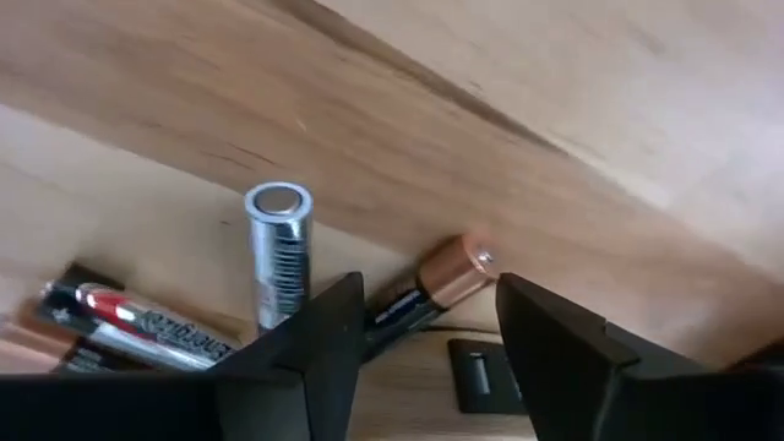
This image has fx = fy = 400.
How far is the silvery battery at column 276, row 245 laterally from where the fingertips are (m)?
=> 0.037 to the left
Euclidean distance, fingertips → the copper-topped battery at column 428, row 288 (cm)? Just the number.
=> 0.5
